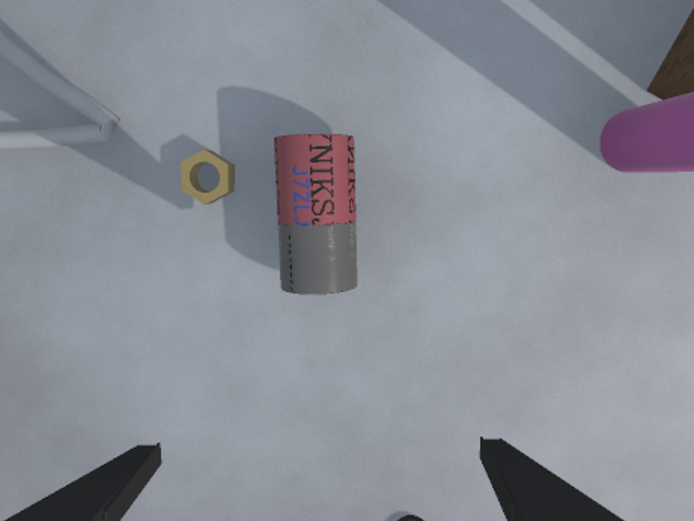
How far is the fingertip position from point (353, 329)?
about 80 mm
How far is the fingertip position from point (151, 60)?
about 143 mm
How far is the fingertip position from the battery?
about 73 mm
